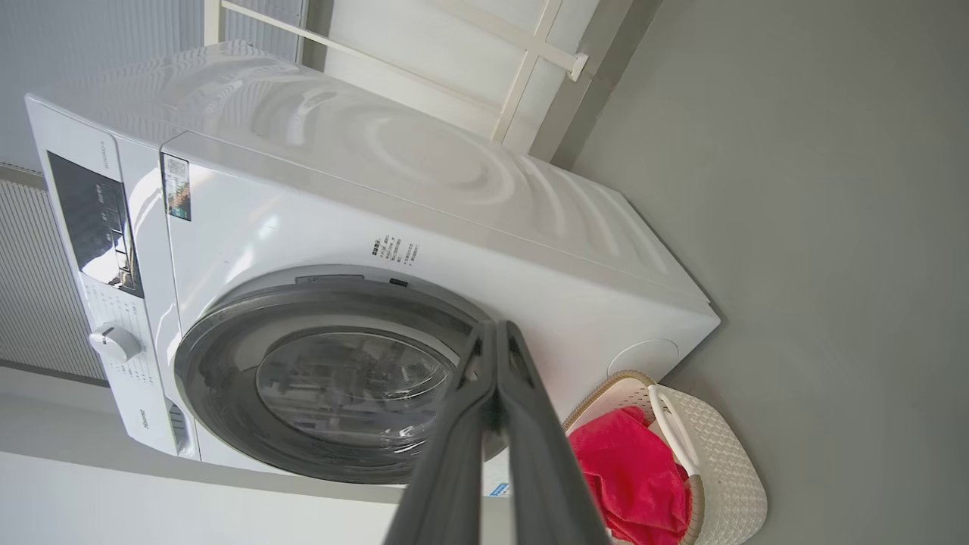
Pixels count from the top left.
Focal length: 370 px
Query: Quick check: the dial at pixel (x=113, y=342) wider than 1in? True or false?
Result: True
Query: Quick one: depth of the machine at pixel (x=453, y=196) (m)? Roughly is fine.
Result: Approximately 0.50m
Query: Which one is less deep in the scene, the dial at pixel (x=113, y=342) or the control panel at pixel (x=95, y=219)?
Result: The control panel
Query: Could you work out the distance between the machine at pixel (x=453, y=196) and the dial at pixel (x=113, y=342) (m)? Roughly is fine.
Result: Approximately 0.49m
